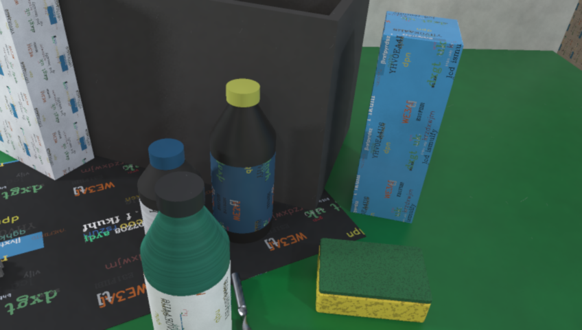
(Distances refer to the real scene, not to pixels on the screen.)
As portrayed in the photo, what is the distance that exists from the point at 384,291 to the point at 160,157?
22.5 cm

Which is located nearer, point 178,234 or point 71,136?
point 178,234

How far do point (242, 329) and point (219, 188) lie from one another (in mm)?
133

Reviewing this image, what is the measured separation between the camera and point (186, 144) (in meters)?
0.53

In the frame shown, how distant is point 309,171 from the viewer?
49.9 centimetres

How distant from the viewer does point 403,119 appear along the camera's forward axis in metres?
0.45

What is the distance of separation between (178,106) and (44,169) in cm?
18.5

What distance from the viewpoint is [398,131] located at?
459 mm

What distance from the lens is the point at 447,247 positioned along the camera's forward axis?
0.49 meters

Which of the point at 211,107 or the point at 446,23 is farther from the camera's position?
the point at 211,107

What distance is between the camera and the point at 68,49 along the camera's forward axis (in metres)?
0.50

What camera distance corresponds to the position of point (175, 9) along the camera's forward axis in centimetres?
44.1

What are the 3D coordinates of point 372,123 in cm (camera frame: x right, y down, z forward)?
(8.2, -4.2, 46.0)

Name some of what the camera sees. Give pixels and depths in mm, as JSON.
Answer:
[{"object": "sponge", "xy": [372, 280], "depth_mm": 408}, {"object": "bottle", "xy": [186, 259], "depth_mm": 289}, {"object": "box", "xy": [405, 113], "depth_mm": 446}]

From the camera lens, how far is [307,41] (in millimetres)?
418

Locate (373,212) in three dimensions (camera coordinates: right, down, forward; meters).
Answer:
(0.094, 0.054, 0.524)

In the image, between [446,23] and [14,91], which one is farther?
[14,91]

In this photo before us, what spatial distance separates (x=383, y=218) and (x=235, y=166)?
0.648ft
